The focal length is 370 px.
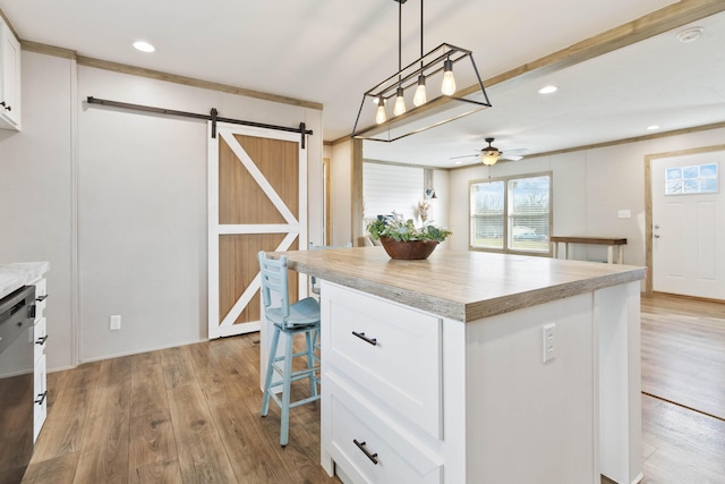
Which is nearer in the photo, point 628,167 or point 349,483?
point 349,483

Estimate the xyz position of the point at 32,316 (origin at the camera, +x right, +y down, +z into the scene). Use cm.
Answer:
(-154, 35, 170)

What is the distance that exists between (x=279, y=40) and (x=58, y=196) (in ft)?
7.12

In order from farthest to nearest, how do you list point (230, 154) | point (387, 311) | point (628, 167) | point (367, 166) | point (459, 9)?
point (367, 166) → point (628, 167) → point (230, 154) → point (459, 9) → point (387, 311)

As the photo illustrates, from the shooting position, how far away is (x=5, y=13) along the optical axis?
8.11 ft

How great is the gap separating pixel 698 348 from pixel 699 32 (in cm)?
266

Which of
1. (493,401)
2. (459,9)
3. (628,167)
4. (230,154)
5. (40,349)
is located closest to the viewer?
(493,401)

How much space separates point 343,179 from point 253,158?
2033 mm

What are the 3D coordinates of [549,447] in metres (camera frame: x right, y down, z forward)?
(0.64, 0.70, 1.25)

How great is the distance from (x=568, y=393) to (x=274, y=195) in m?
3.36

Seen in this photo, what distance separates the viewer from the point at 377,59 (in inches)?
127

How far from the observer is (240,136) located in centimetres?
378

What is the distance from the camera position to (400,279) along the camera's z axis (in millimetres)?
1342

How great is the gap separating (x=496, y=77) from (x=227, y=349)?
12.1 feet

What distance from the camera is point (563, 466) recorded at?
51.1 inches

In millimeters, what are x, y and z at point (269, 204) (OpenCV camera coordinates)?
(-1018, -407, 3979)

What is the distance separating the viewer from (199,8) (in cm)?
246

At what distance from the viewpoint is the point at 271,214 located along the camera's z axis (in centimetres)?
400

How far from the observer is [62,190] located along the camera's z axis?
9.70ft

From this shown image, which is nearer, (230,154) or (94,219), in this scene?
(94,219)

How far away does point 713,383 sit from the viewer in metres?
2.61

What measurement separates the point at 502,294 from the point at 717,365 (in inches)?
126
